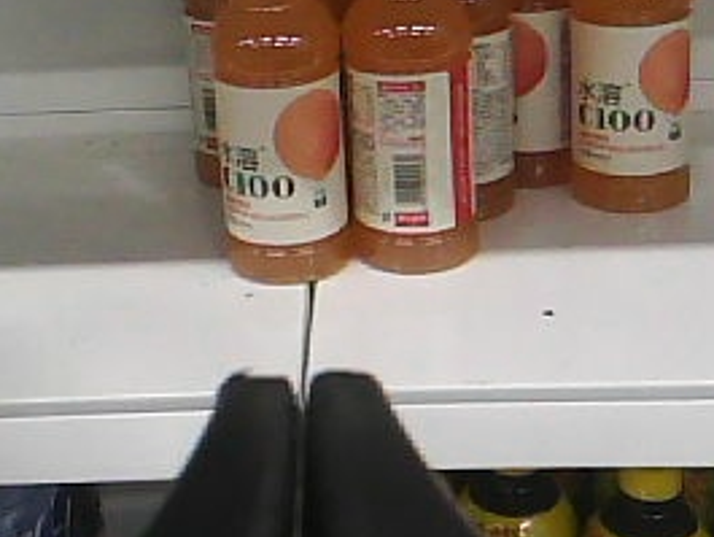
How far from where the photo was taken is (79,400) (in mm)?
581

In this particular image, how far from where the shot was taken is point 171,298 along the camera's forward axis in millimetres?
661

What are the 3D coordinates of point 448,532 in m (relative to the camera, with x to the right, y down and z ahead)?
(0.006, 0.017, 0.091)

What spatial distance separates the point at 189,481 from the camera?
96 millimetres

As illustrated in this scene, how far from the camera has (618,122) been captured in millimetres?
705

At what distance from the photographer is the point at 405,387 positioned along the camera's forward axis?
1.888 feet

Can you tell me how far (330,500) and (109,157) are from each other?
759mm

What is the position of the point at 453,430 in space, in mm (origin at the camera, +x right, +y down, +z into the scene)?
(40, 67, 570)

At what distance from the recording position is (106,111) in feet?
2.86

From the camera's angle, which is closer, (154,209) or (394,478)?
(394,478)

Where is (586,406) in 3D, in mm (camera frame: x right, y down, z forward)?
(94, 56, 562)

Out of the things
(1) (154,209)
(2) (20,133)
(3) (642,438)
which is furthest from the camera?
(2) (20,133)

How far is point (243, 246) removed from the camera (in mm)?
670

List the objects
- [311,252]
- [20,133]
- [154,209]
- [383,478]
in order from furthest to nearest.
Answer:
[20,133], [154,209], [311,252], [383,478]

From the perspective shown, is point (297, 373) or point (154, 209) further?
point (154, 209)

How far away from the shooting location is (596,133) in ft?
2.35

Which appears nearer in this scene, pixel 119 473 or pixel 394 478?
pixel 394 478

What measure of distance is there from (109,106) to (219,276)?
0.24m

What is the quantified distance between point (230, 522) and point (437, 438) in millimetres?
486

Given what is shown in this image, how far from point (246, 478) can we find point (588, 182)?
65.2 centimetres

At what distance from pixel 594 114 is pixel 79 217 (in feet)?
0.96

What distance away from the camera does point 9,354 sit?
61.9 centimetres
